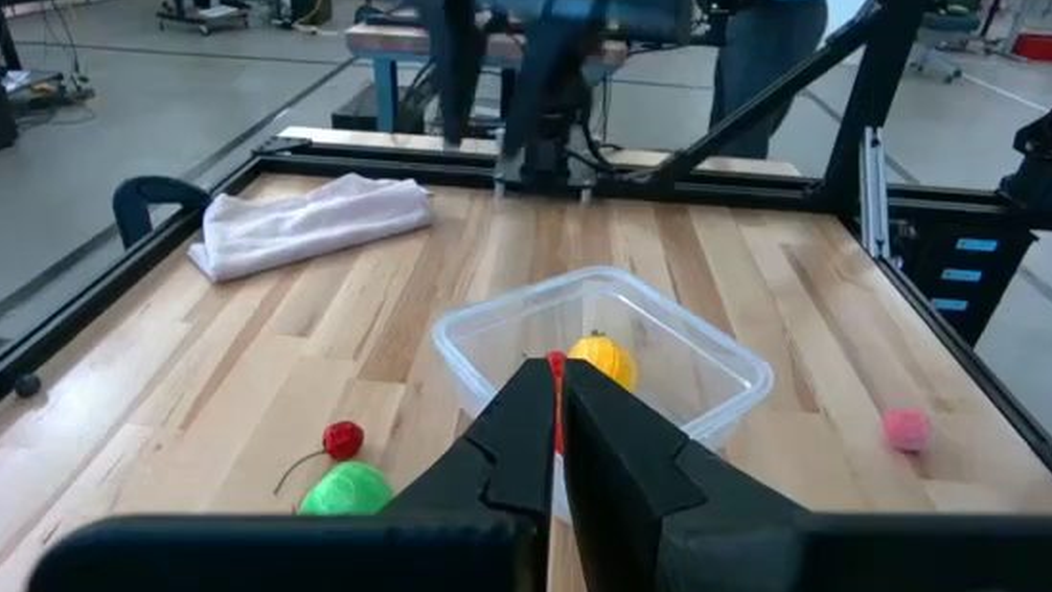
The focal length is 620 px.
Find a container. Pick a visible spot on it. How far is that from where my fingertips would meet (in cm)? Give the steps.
Where the fingertips would meet: at (568, 391), depth ≈ 11.0 cm
Container: at (704, 380), depth ≈ 43.8 cm
Forward = object depth − fingertip depth = 43.8 − 11.0 = 32.8 cm
Right of the fingertips ≈ 12.7 cm
Down from the fingertips ≈ 5.0 cm
Total distance = √(forward² + right² + down²) = √(32.8² + 12.7² + 5.0²) = 35.5 cm
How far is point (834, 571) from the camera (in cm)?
3.6
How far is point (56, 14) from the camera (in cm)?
509.5
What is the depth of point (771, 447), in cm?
42.8
